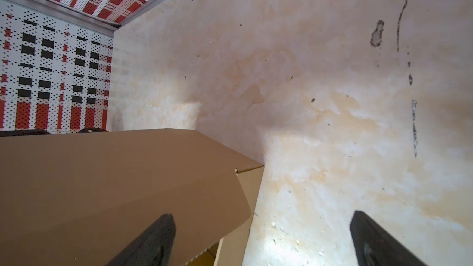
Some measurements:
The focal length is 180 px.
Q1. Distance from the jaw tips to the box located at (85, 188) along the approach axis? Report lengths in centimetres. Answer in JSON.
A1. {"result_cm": 2.8}

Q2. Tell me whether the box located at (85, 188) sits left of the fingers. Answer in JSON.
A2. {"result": true}

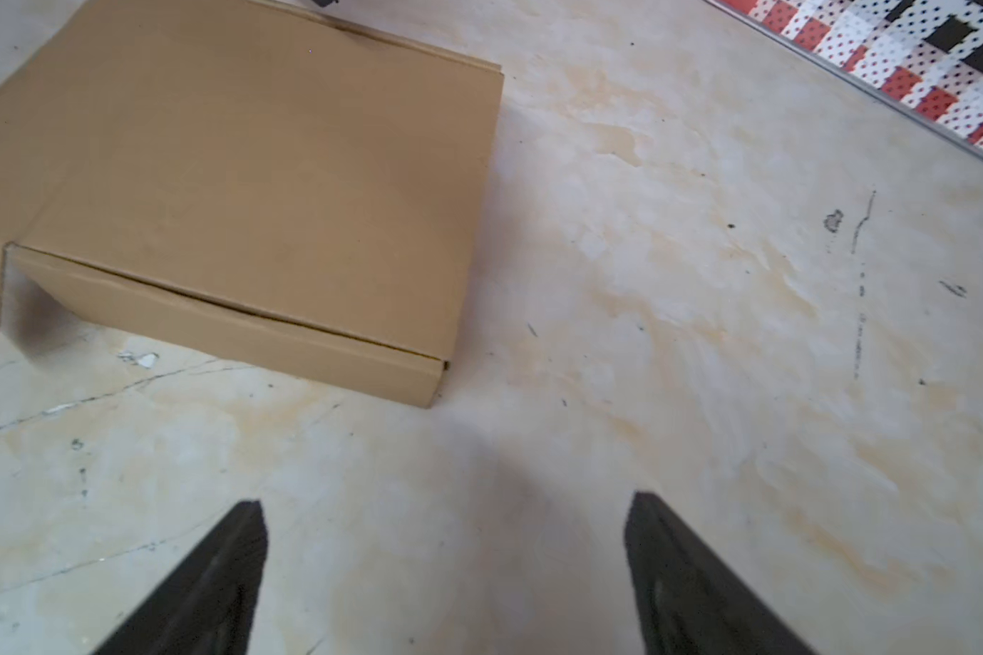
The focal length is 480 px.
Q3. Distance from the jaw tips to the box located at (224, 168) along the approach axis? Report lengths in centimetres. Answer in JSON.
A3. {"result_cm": 12.3}

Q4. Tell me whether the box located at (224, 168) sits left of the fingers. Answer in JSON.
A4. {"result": true}

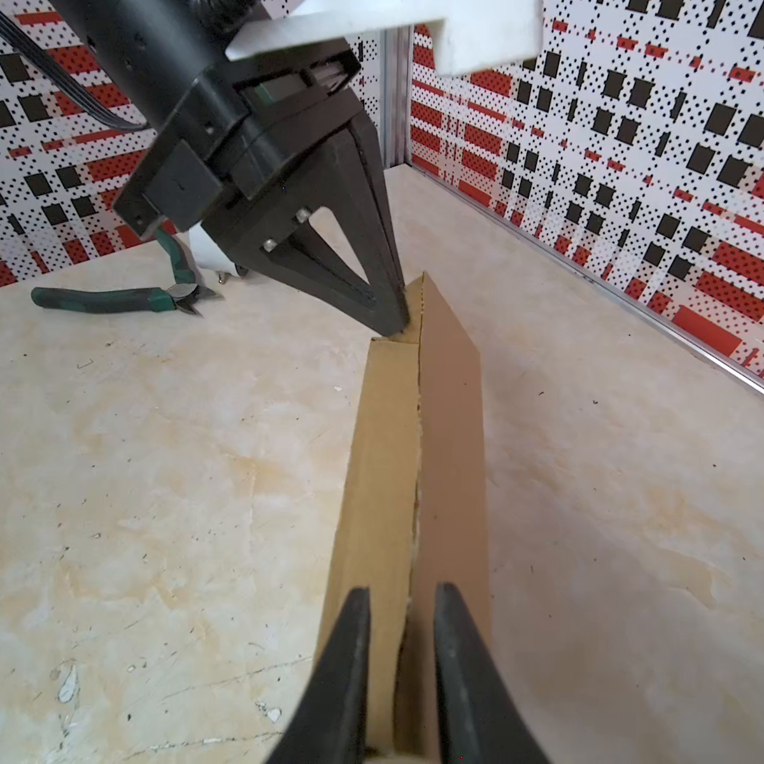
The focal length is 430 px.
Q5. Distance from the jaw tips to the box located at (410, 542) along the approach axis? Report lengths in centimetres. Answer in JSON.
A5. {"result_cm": 1.6}

